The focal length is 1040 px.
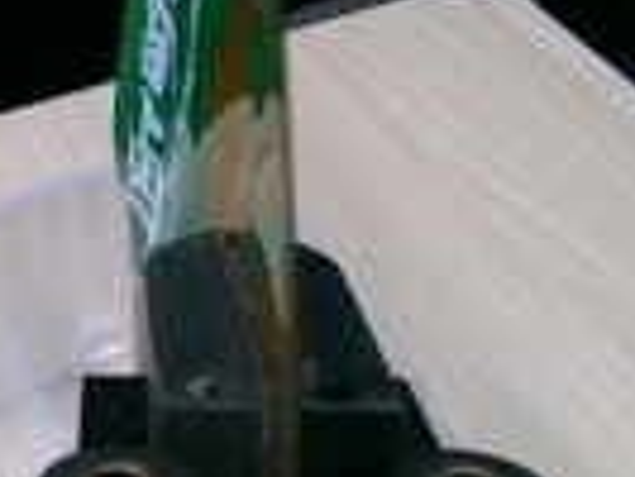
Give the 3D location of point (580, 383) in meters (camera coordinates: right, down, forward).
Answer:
(0.098, 0.056, 0.423)

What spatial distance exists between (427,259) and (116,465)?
0.392 meters

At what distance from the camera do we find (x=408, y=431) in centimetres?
8.1

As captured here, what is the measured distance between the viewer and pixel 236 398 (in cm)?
7.7

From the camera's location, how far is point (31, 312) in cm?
36.5

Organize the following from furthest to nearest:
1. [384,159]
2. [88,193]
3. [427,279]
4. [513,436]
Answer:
[384,159]
[427,279]
[513,436]
[88,193]

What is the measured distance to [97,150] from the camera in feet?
1.587

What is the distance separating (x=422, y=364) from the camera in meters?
0.421

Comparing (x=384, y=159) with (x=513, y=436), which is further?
(x=384, y=159)

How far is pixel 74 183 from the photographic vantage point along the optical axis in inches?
13.50

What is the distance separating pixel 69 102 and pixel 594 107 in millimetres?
260

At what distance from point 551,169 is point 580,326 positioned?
9.3 cm

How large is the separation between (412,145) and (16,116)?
0.193 meters

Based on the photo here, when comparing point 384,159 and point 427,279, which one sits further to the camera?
point 384,159

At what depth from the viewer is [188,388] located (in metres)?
0.078

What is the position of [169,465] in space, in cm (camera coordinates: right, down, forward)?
(-1.1, 1.6, 7.2)

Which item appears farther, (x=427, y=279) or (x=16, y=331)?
(x=427, y=279)

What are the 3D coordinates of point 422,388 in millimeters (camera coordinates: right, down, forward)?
(38, 58, 412)

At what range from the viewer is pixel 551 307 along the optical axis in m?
0.449

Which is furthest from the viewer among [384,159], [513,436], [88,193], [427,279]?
[384,159]

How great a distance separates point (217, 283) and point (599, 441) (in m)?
0.335

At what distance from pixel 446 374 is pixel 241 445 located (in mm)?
348

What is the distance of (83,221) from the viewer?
354 mm
